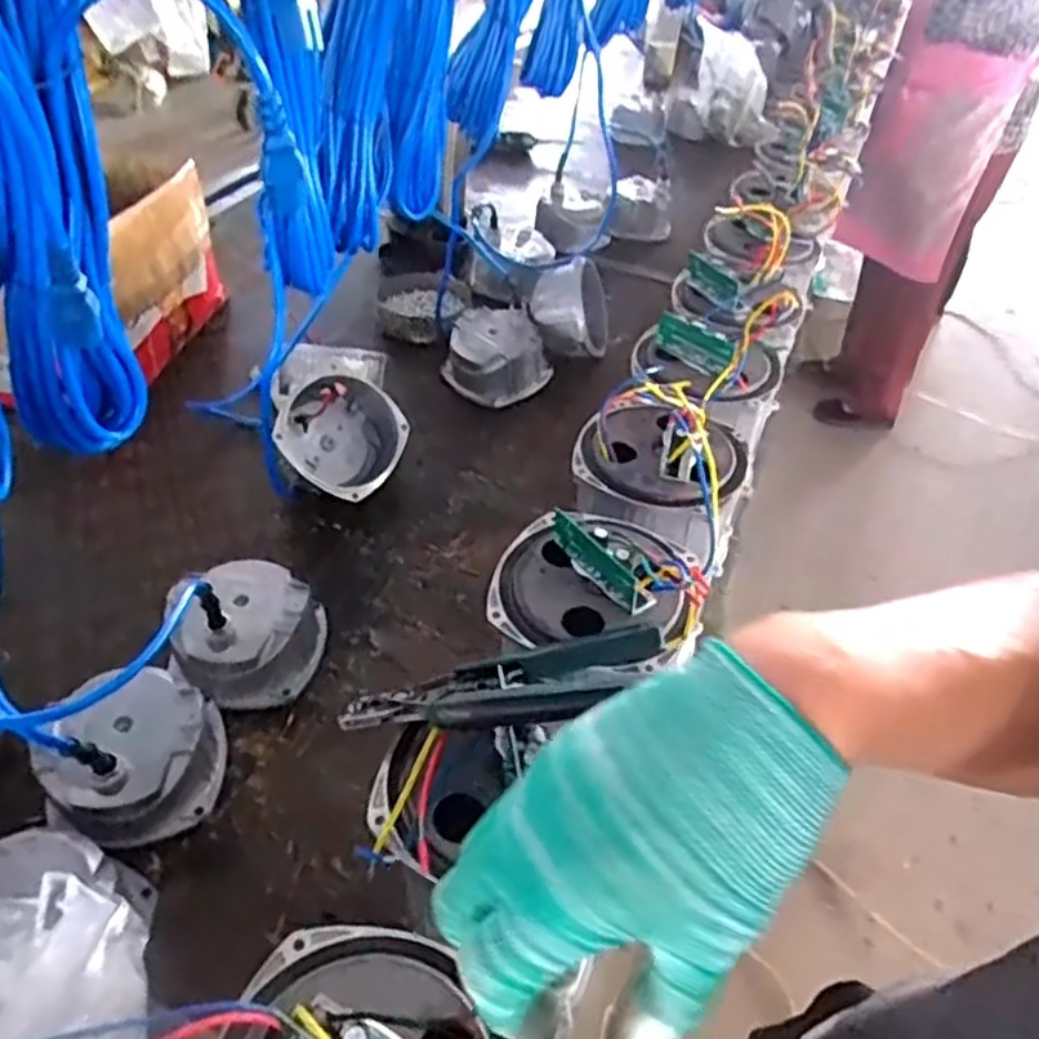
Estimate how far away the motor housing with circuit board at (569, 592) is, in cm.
53.9
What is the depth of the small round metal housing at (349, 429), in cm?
90.7
